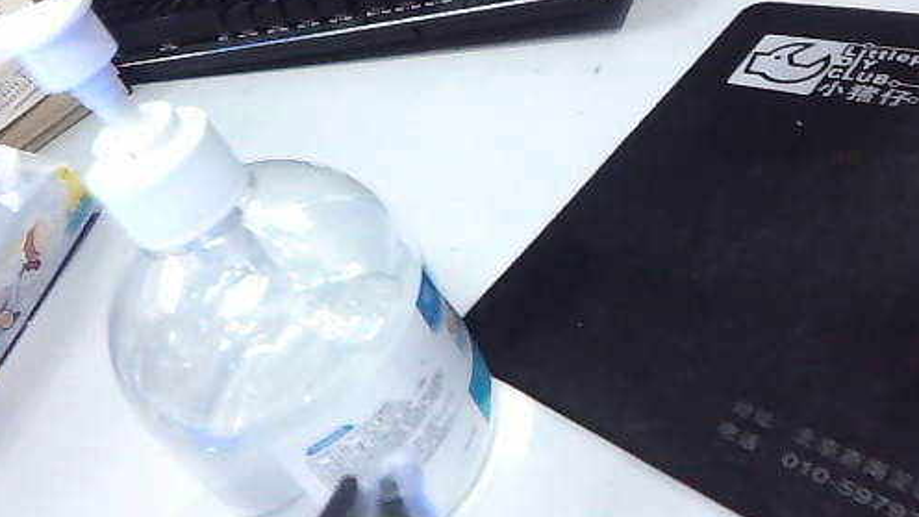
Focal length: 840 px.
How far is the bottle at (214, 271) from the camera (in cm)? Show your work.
True span ≈ 7.2 cm
Edge pixels: (110, 341), (352, 180)
Apparent span = sqrt((352 - 110)^2 + (341 - 180)^2) = 291 px
Distance from the camera = focal length * true span / apparent span = 840 * 7.2 / 291 = 20.8 cm
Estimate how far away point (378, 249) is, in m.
0.21
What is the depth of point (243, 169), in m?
0.20
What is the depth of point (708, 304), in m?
0.26
